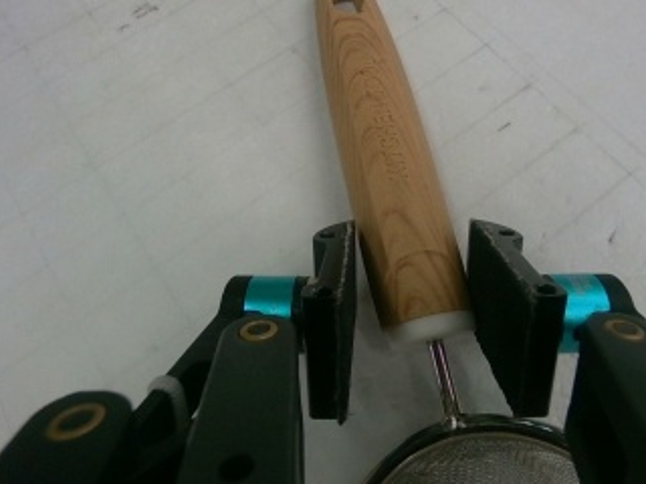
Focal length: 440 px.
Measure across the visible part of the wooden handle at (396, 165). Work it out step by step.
True size ≈ 2.3 cm
Edge pixels: (346, 177), (430, 157)
Size in pixels = √((430 − 346)² + (177 − 157)²) = 86 px
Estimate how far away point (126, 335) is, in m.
0.112
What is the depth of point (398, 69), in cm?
12.4
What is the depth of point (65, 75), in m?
0.141
